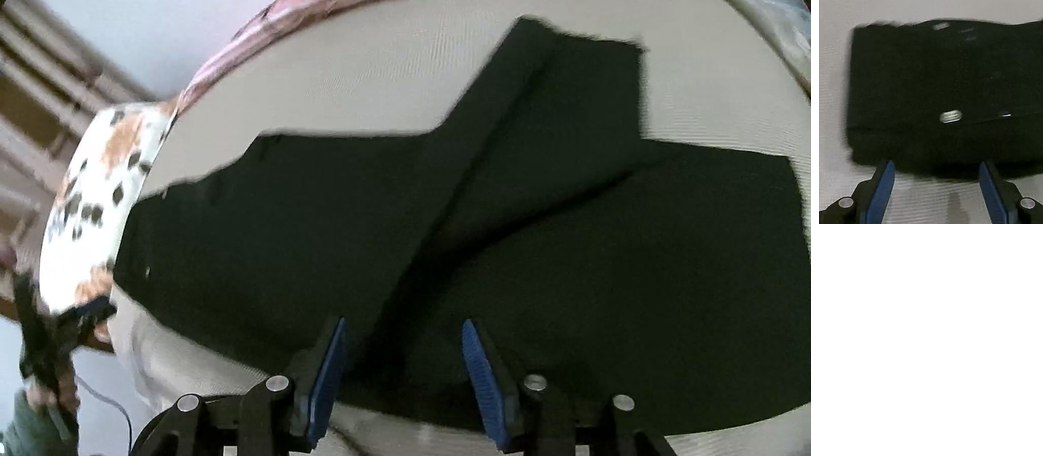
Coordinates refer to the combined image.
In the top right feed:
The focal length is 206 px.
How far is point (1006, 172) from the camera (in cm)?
18.1
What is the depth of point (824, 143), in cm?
20.4
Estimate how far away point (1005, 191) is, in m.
0.08
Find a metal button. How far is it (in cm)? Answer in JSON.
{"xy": [951, 116], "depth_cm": 17.4}
